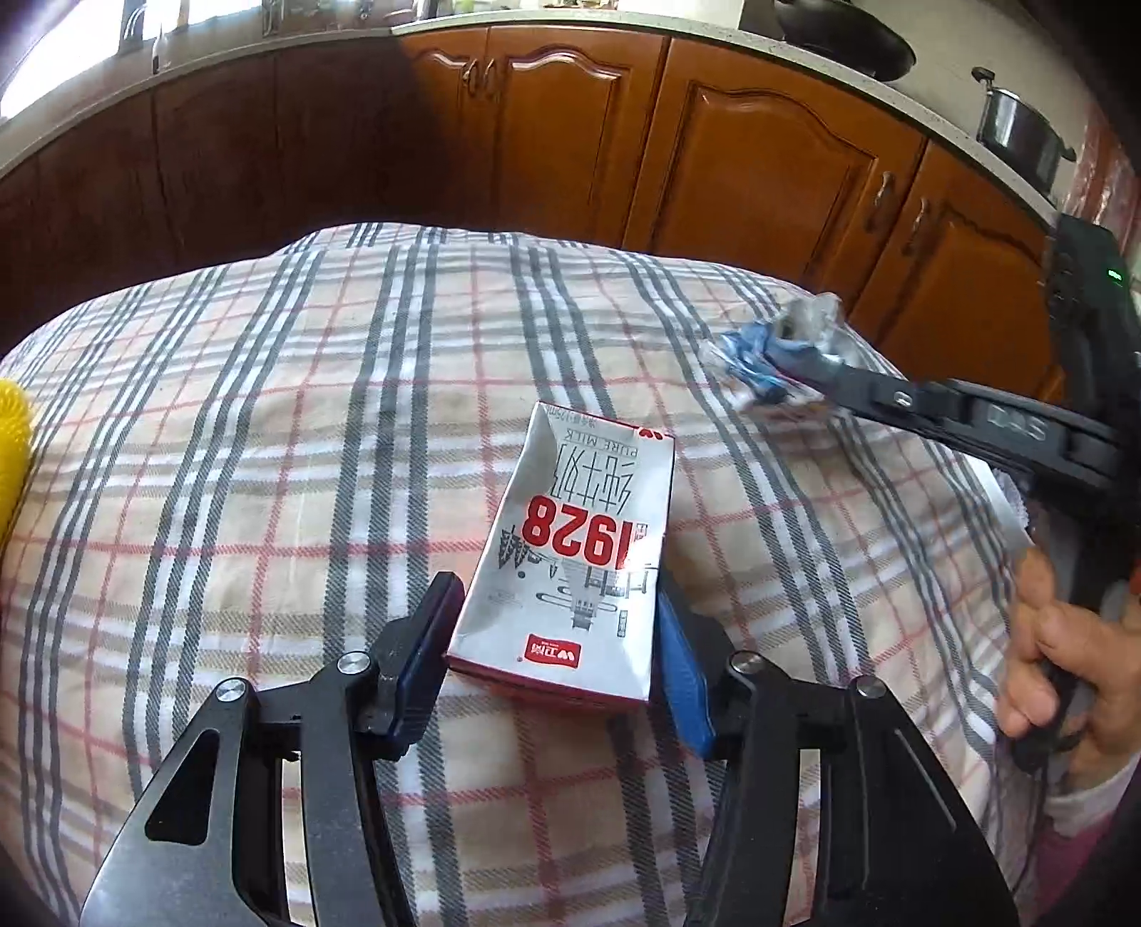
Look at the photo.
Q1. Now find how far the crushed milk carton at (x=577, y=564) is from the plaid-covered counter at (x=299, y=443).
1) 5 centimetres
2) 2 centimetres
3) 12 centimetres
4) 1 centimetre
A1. 3

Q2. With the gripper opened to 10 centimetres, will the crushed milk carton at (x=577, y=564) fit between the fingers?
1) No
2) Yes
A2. 2

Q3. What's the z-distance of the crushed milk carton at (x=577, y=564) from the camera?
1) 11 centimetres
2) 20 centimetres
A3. 1

